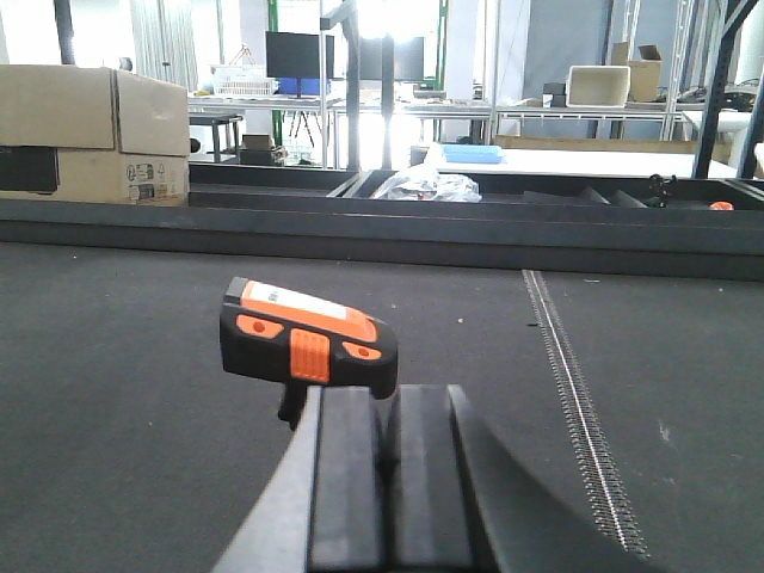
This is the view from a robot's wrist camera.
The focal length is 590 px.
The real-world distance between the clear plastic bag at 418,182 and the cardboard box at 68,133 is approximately 92.7 cm.
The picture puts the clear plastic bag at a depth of 167.6 cm.
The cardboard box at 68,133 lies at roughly 99.2 cm from the camera.
